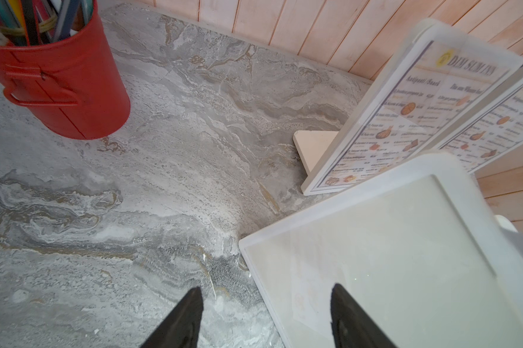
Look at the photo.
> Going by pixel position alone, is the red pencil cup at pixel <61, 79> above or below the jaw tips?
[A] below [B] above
[B]
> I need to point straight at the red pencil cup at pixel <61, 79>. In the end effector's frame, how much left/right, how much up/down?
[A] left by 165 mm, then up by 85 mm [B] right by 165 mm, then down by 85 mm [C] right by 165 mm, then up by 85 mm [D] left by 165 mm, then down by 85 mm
[A]
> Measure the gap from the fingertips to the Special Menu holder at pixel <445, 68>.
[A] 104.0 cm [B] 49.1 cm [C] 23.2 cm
[C]
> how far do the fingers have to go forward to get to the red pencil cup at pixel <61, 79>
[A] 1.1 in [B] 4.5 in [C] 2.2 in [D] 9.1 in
[B]
